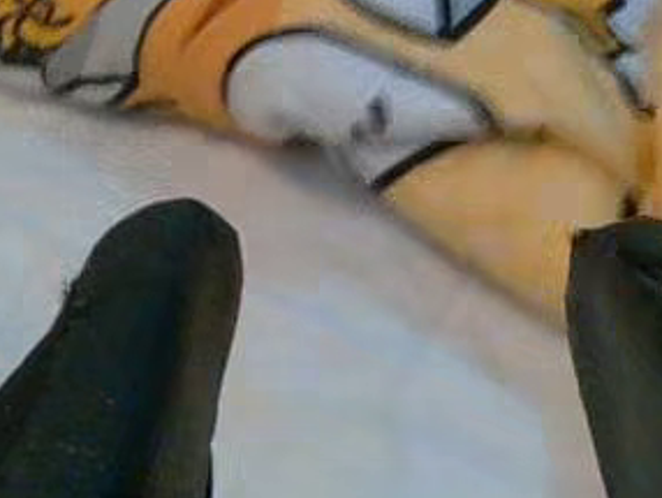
<question>Find out if the point at (415, 422) is farther than 0.2 metres from the camera
Write 1 for yes and 0 for no.</question>
<answer>1</answer>
<question>How far into the scene is the point at (489, 38), counting from the camera? Answer in meters. Reply in plain English.</question>
<answer>Maybe 0.351 metres.</answer>
<question>If I'm looking through this camera, how far away is the duvet at pixel (503, 68)? Answer in meters. Reply in plain English.</question>
<answer>Somewhere near 0.337 metres.</answer>
<question>What's the depth to the point at (364, 237)? Answer in meters. Reply in plain English.</question>
<answer>About 0.376 metres.</answer>
<question>How far is the point at (646, 181) from where the picture was taken? Answer in meters. Reply in plain English.</question>
<answer>0.307 metres from the camera.</answer>
<question>So how far is the duvet at pixel (503, 68) from the point at (174, 295)? Answer in meters. Reply in plain English.</question>
<answer>approx 0.276 metres</answer>
